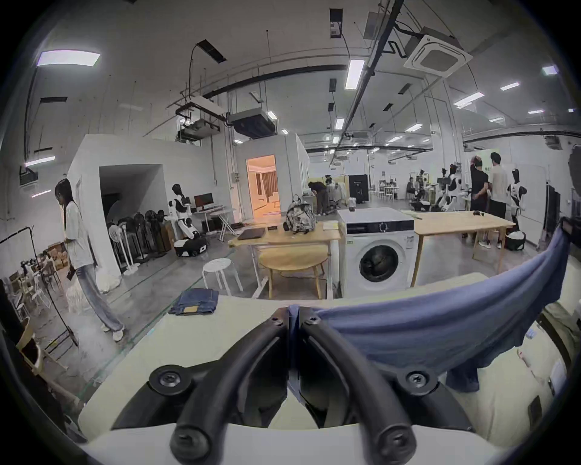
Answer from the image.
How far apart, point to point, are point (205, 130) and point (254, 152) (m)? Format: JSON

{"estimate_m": 1.94}

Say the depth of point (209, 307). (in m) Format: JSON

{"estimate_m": 0.78}

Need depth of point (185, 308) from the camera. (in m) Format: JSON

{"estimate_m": 0.76}

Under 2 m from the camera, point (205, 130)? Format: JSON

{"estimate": false}

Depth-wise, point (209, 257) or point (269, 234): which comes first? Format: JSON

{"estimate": "point (269, 234)"}

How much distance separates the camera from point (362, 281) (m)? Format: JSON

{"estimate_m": 1.34}

